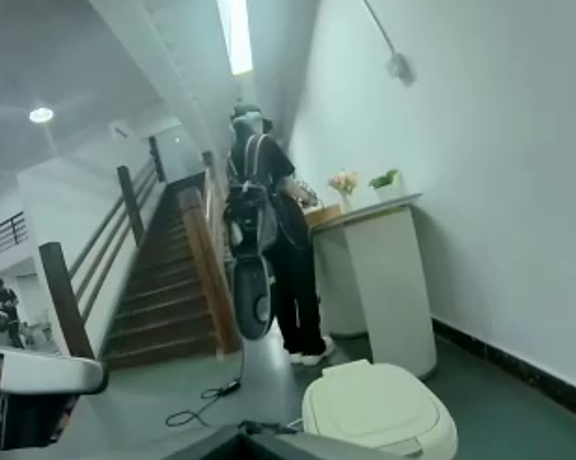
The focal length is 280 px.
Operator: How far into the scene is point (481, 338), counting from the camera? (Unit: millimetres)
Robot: ~1153 mm
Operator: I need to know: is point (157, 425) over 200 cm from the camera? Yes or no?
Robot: no
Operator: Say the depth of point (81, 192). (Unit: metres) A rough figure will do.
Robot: ~2.94 m
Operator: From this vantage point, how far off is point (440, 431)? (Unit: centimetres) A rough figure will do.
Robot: ~32 cm
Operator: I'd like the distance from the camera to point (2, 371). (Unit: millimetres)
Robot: ~105 mm
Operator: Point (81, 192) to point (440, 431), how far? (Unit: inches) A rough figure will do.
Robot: ~153 in
